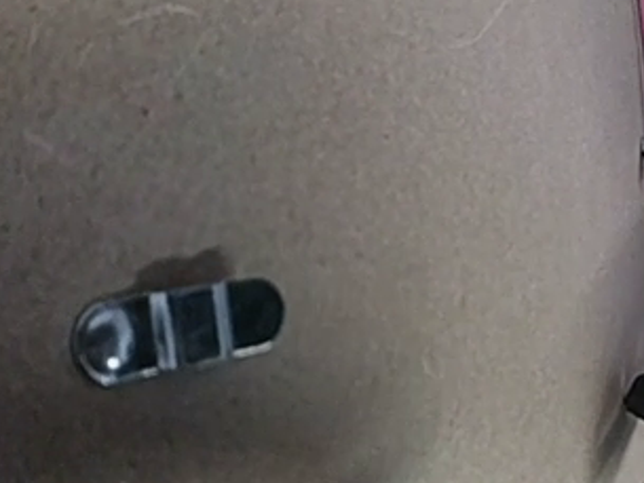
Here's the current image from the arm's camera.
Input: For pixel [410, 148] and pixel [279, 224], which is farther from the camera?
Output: Pixel [410, 148]
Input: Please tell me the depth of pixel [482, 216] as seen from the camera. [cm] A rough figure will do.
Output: 17 centimeters
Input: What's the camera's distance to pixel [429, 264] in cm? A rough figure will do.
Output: 15 centimeters
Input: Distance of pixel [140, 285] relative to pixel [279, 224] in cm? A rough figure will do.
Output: 3 centimeters
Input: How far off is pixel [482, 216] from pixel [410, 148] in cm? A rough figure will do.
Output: 3 centimeters
